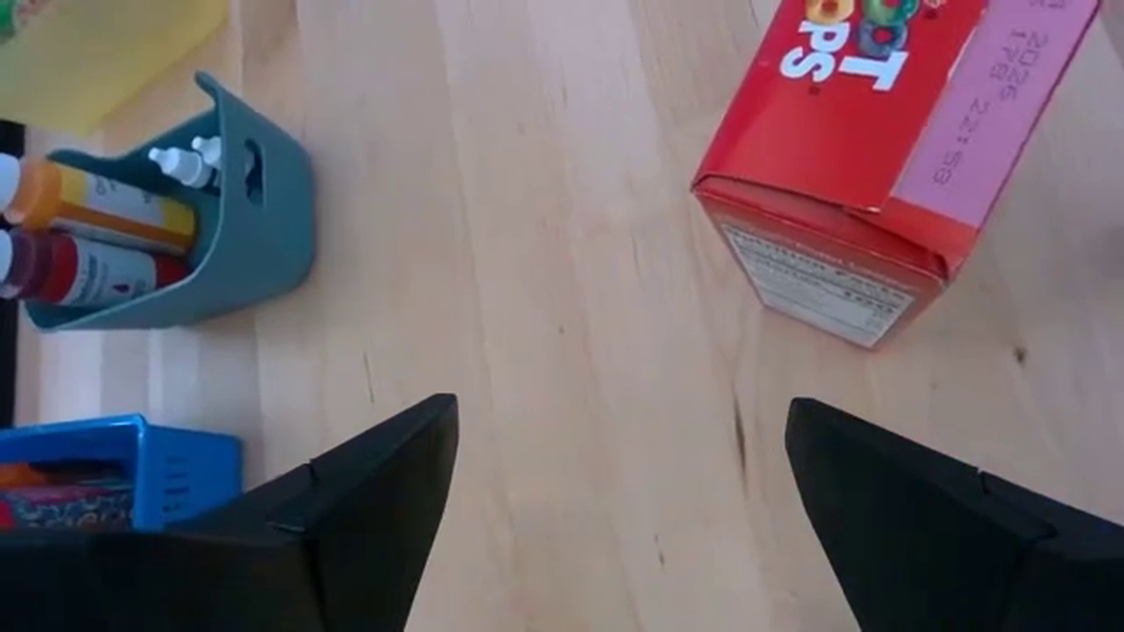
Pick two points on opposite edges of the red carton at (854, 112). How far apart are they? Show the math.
True span ≈ 4.2 cm
Edge pixels: (753, 59), (999, 188)
Span in the image = sqrt((999 - 753)^2 + (188 - 59)^2) = 278 px
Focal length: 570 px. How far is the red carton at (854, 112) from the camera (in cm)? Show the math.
Distance from the camera = focal length * true span / span in the image = 570 * 4.2 / 278 = 8.6 cm
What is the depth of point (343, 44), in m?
0.312
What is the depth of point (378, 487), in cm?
7.4
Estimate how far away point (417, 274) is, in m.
0.269
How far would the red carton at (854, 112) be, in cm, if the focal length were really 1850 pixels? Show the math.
Distance from the camera = focal length * true span / span in the image = 1850 * 4.2 / 278 = 27.9 cm
